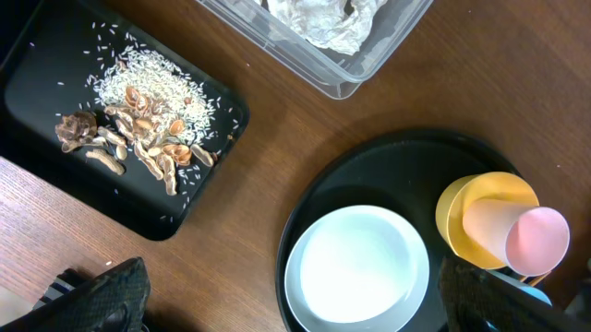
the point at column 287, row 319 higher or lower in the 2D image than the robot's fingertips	Lower
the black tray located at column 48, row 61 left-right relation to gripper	Left
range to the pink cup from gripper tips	0.327 m
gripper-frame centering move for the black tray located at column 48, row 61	0.274 m to the left / 0.033 m up
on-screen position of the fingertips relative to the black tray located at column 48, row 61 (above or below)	Below
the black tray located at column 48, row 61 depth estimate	0.328 m
